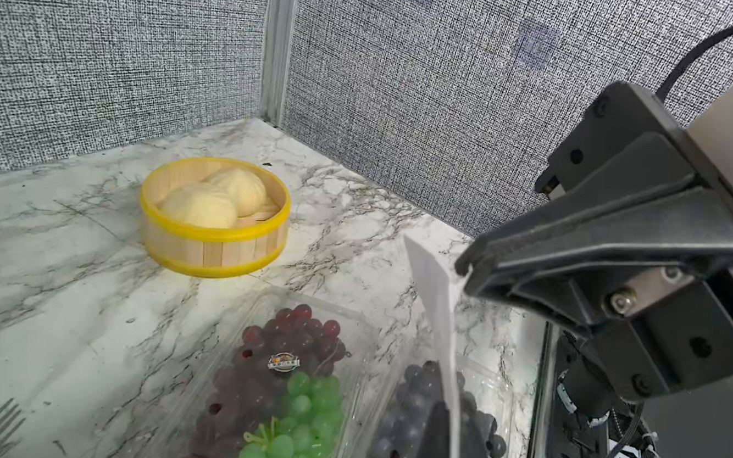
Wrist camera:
- pixel (394, 134) camera range: 76 cm
- distance from camera to pixel (426, 165): 75 cm
- closer to camera (pixel (88, 289) vs pixel (389, 224)): Pixel (88, 289)
- farther target (pixel (210, 248), pixel (56, 156)): Pixel (56, 156)
- lens-to-pixel (23, 276) distance: 44 cm
- 3D dist pixel (88, 289) to pixel (389, 224): 38 cm
- d(pixel (394, 134), pixel (426, 165)): 9 cm
